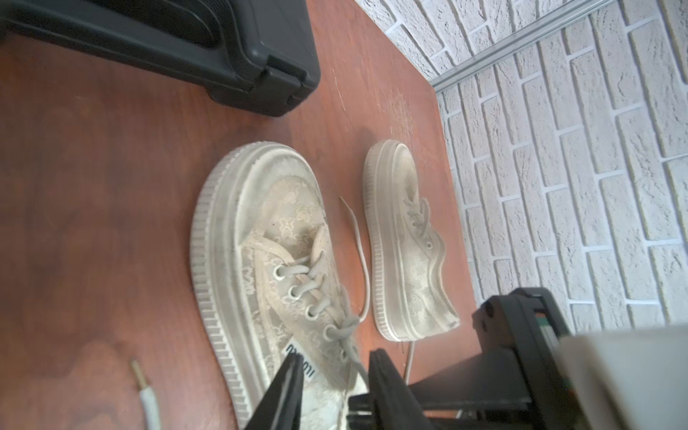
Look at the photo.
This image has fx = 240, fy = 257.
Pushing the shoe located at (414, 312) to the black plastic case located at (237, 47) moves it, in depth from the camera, closer
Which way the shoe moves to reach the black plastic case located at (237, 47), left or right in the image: left.
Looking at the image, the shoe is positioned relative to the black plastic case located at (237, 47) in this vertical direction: down.
